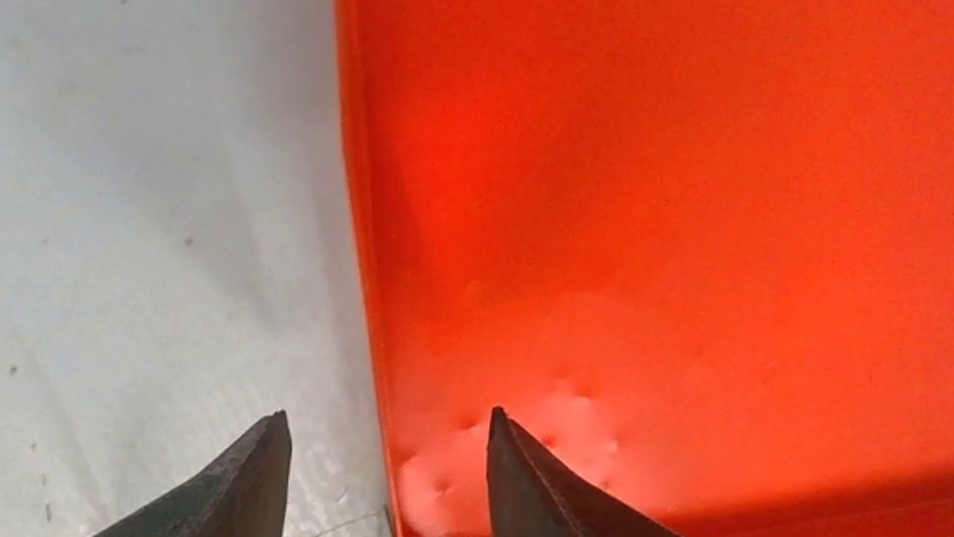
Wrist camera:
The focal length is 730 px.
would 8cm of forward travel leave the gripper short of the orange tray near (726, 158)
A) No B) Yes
A

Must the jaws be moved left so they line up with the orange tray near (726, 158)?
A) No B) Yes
A

